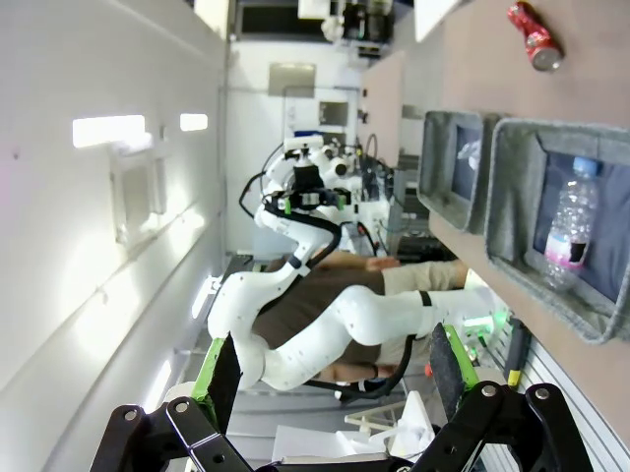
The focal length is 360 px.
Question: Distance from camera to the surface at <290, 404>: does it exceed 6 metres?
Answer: No.

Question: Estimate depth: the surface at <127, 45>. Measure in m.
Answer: 2.311 metres.

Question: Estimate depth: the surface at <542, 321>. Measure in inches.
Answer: 18.4 inches.

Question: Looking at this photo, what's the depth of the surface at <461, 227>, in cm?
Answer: 63.2 centimetres.

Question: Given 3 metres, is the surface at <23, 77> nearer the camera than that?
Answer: Yes.

